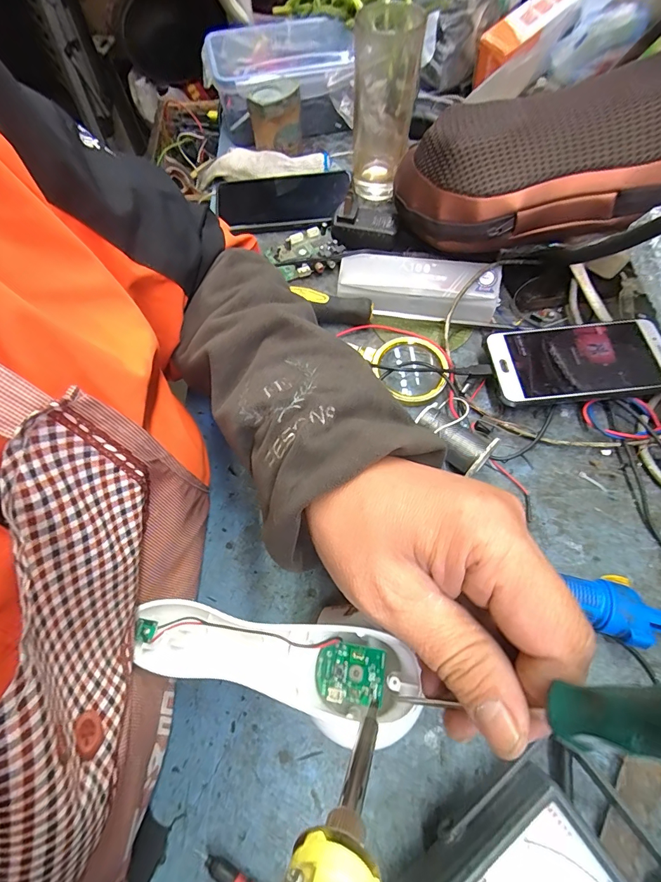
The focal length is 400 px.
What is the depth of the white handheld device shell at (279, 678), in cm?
22.4
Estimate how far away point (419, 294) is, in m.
0.373
